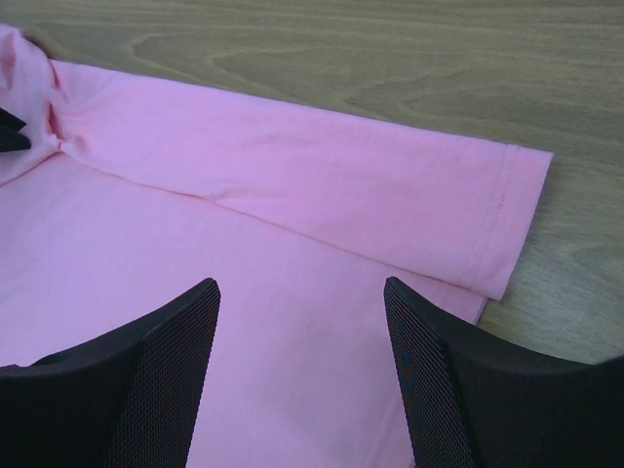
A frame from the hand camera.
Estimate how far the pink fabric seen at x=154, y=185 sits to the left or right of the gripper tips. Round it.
13 centimetres left

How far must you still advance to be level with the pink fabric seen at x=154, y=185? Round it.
approx. 16 centimetres

